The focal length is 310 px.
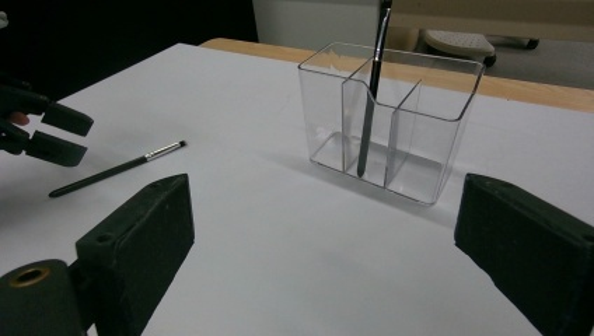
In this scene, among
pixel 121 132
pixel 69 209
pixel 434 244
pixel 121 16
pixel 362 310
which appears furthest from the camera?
pixel 121 16

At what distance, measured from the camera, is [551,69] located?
150.6 centimetres

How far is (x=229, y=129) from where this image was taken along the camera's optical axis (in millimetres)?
375

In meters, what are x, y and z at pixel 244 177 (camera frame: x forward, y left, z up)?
(0.306, 0.052, -0.009)

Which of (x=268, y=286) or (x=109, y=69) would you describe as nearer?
(x=268, y=286)

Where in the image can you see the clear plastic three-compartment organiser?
[391, 119]

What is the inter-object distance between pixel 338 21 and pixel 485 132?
135.3cm

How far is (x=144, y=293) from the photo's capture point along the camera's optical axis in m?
0.068

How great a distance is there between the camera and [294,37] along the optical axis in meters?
1.668

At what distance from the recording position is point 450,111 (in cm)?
24.8

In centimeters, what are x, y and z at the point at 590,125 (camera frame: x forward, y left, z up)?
(30.4, -29.5, 4.3)

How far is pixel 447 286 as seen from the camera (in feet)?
0.663

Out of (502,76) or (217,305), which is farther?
(502,76)

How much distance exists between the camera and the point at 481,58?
1.609 metres

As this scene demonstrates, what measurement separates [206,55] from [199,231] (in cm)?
42.1

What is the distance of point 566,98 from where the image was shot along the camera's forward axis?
0.370 m

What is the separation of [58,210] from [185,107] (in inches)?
7.88

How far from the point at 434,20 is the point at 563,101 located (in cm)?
109.8
